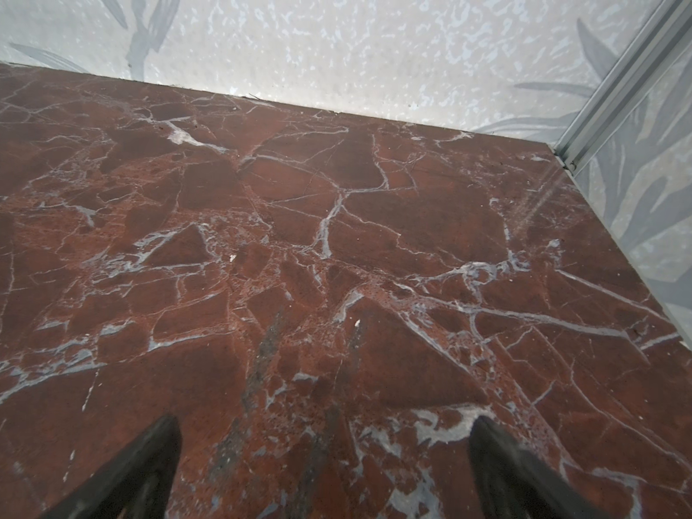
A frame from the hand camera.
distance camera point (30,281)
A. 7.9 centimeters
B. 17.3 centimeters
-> B
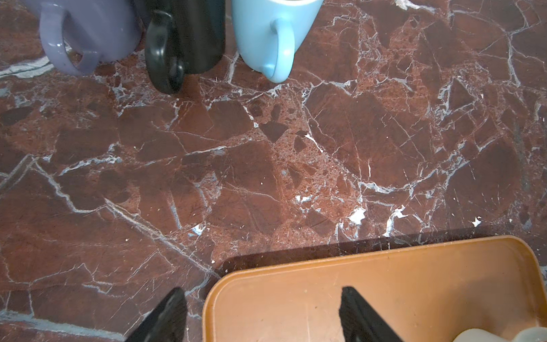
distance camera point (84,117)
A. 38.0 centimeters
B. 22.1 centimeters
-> B
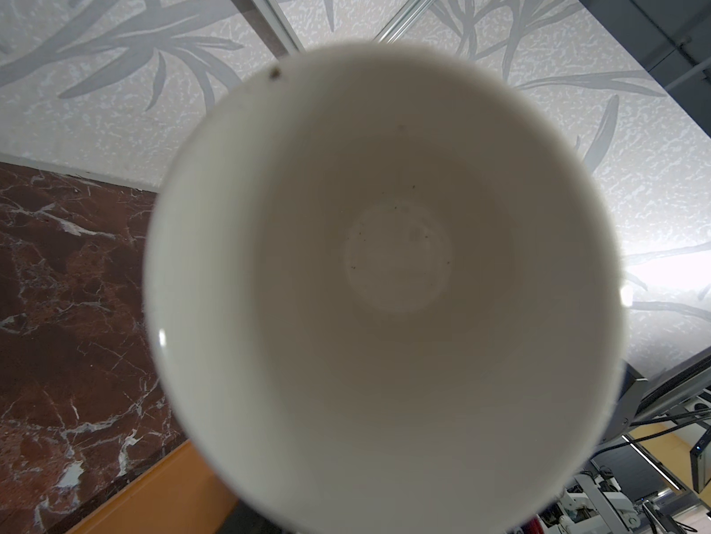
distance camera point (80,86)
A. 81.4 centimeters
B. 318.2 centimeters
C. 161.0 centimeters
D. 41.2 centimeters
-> D
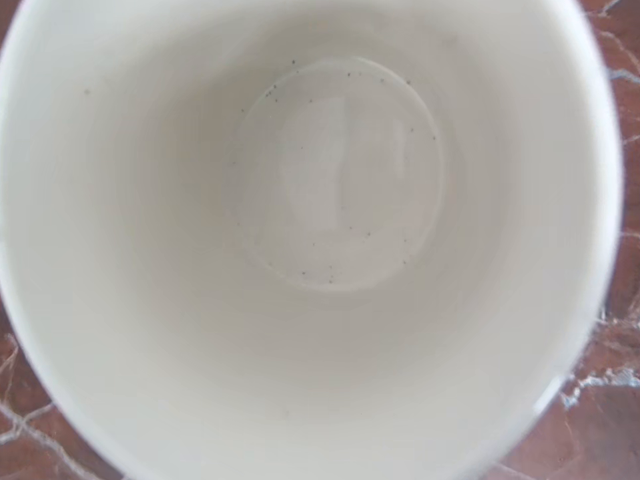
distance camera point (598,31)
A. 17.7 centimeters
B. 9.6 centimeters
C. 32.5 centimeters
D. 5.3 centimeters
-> A
